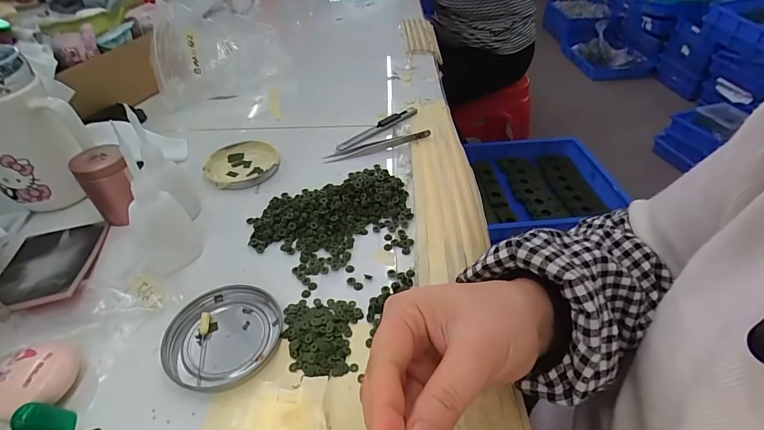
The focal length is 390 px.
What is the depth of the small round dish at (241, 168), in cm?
43.5
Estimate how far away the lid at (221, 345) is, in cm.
27.6
